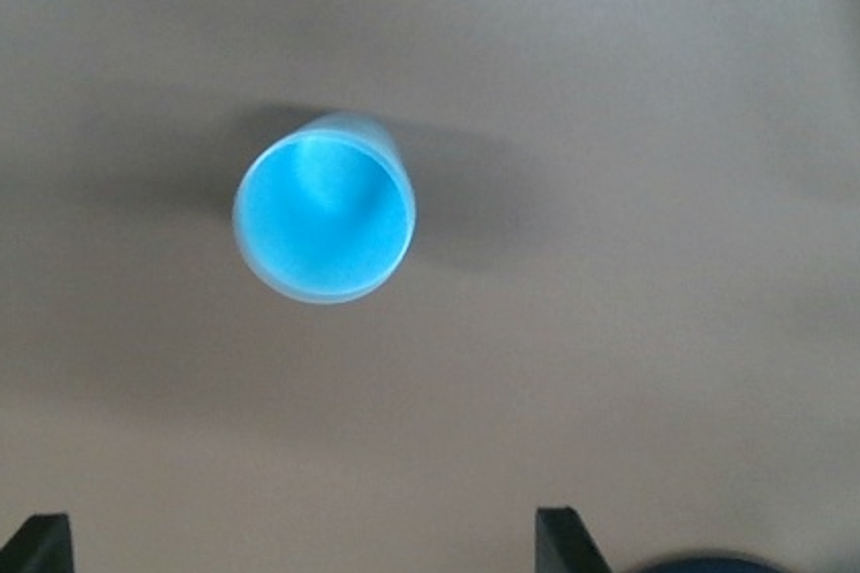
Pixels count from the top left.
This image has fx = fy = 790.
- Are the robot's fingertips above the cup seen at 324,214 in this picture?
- No.
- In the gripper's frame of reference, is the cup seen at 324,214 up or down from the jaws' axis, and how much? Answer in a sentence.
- Move the gripper 40 millimeters up.
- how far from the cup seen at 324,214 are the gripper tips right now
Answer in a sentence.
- That's about 265 millimeters.
